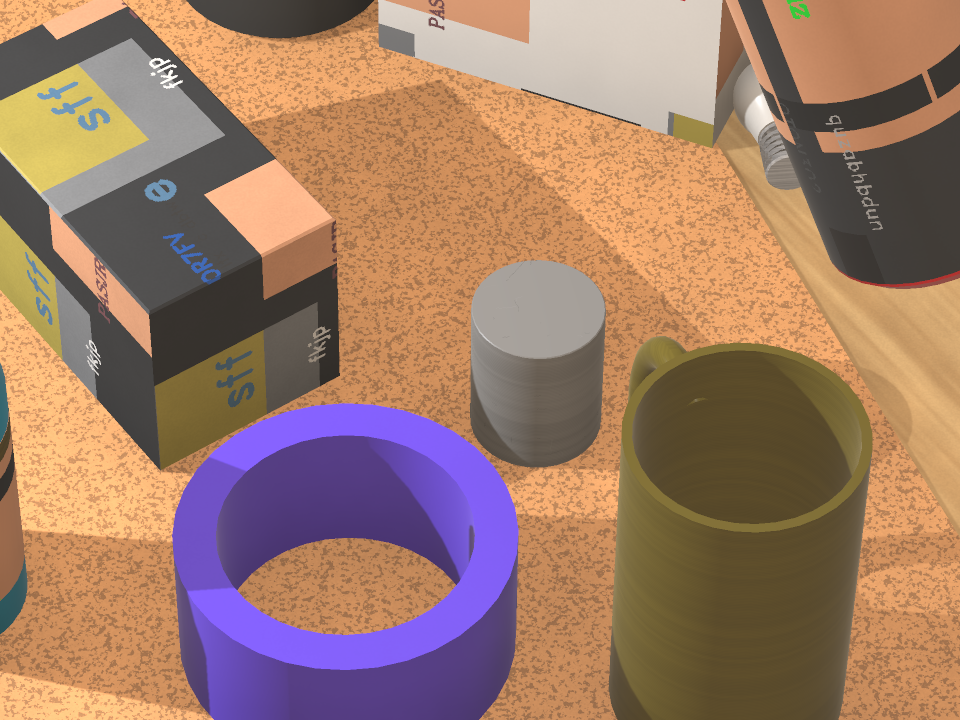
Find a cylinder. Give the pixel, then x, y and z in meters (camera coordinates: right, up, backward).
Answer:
[537, 363], at (0.017, -0.001, -1.293)

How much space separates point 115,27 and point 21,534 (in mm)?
178

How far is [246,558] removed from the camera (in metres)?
1.292

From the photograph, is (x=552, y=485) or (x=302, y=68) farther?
(x=302, y=68)

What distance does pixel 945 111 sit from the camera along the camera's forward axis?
1161 millimetres

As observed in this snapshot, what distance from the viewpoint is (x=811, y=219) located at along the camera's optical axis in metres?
1.404

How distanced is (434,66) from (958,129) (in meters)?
0.322

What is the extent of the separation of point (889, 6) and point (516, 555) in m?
0.208

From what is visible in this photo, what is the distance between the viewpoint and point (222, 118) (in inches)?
52.29

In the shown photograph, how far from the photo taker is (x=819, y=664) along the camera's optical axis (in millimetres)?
1222

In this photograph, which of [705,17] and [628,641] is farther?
[705,17]

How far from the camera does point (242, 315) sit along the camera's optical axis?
130.2 centimetres

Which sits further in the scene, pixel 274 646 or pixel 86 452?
pixel 86 452

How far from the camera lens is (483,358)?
1.304 meters

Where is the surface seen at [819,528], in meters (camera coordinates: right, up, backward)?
(0.093, -0.046, -1.172)

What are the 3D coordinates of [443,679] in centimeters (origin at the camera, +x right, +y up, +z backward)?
(-1.1, -9.2, -123.3)

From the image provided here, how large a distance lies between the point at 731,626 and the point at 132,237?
0.231 metres

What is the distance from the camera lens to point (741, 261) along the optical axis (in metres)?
1.390
